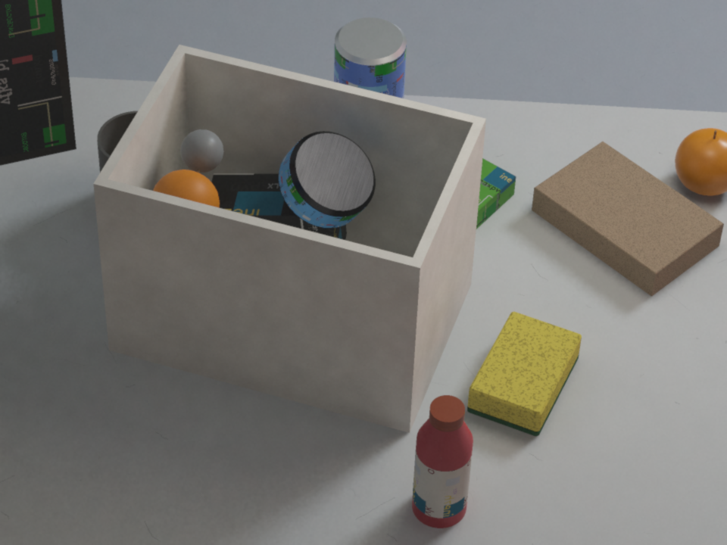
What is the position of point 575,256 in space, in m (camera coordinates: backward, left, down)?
(-2.103, -0.211, -0.016)

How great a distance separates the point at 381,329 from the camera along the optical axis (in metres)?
1.853

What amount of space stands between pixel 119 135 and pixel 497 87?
4.358ft

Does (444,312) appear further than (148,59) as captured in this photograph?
No

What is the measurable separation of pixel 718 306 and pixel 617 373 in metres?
0.138

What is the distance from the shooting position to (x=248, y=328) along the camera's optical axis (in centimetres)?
191.1

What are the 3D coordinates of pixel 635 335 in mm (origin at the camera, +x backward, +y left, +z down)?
(-2031, -263, 61)

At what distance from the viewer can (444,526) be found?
186.5 centimetres

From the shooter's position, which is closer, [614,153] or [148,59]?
[614,153]

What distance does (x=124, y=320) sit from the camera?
6.436 feet

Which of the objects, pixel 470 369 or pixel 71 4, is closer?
pixel 470 369

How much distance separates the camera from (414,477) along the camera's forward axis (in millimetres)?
1846

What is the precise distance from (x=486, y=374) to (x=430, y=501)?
0.160m

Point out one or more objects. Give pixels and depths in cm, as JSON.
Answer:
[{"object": "box", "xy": [627, 218], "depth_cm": 209.4}, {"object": "bottle", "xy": [442, 465], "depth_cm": 180.1}]

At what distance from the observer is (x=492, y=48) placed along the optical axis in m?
3.411

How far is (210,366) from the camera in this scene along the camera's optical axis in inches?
77.49

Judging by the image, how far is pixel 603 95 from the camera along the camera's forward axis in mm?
3338

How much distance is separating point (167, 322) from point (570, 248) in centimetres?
42.9
